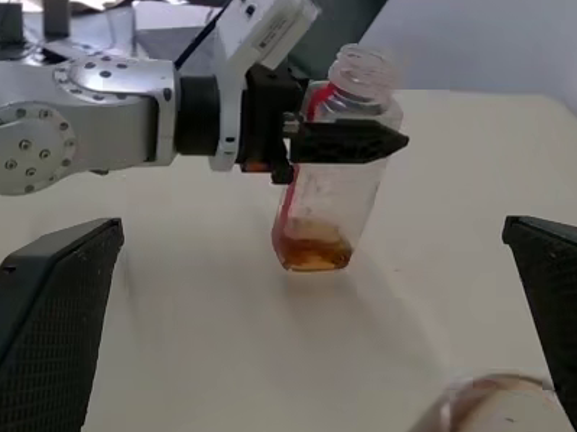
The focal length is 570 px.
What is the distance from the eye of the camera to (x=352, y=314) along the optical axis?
0.412 metres

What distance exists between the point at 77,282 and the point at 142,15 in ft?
3.948

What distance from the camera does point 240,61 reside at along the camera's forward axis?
0.961ft

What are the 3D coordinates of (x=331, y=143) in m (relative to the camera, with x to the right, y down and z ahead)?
(0.025, -0.041, 0.320)

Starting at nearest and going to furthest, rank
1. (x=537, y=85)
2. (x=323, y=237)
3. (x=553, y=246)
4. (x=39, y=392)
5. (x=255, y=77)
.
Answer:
(x=39, y=392), (x=553, y=246), (x=255, y=77), (x=323, y=237), (x=537, y=85)

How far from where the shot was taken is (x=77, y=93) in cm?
28.1

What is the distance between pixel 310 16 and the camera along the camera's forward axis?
289 mm

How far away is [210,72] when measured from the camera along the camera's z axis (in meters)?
0.315

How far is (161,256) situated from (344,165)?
15.5 cm

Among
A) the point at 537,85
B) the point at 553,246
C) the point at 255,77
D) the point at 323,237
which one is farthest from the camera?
the point at 537,85

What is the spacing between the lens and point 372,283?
1.444 feet

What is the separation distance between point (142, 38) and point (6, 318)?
3.617 ft

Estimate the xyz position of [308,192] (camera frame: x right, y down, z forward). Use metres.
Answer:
(0.013, -0.015, 0.372)

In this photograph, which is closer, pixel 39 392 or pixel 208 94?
pixel 39 392

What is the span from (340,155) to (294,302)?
130 millimetres

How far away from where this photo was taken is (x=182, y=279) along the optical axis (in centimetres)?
40.3

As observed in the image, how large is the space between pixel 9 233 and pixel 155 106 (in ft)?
0.594

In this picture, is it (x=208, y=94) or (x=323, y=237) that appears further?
(x=323, y=237)

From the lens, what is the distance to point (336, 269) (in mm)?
437

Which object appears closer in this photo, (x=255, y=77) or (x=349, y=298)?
(x=255, y=77)

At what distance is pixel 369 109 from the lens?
331 mm

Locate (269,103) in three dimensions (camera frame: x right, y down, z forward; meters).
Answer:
(-0.010, -0.062, 0.310)

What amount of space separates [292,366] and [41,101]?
0.714 feet
